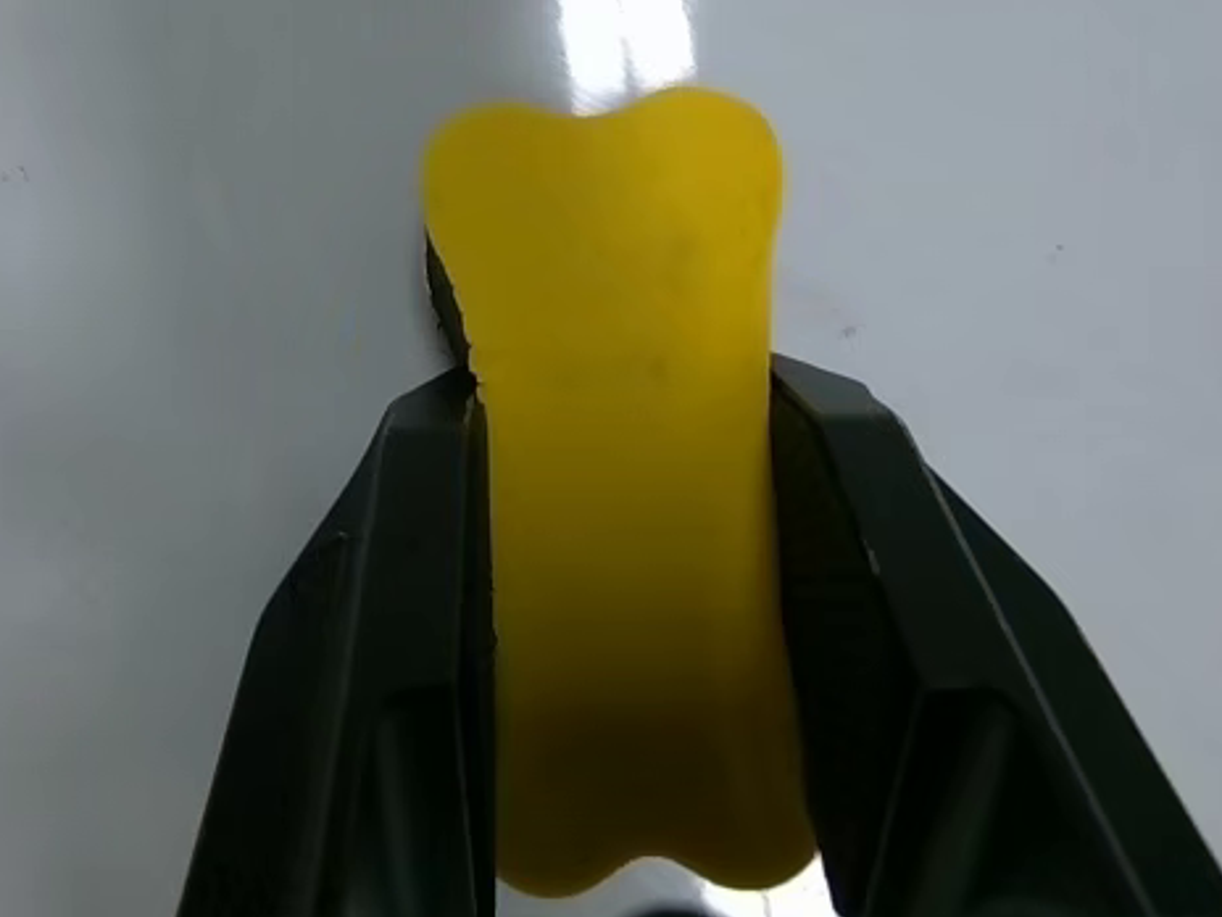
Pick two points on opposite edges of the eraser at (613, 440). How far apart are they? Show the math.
Actual size ~ 6.1 cm
Edge pixels: (597, 113), (634, 860)
Size in the image = sqrt((634 - 597)**2 + (860 - 113)**2) = 748 px
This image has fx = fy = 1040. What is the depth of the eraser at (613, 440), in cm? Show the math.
Distance from the camera = focal length * actual size / size in the image = 1040 * 6.1 / 748 = 8.5 cm
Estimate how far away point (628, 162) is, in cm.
8.9
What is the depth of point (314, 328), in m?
0.116
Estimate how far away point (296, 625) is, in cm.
6.7
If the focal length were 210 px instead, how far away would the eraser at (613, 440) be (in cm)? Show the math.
Distance from the camera = focal length * actual size / size in the image = 210 * 6.1 / 748 = 1.7 cm
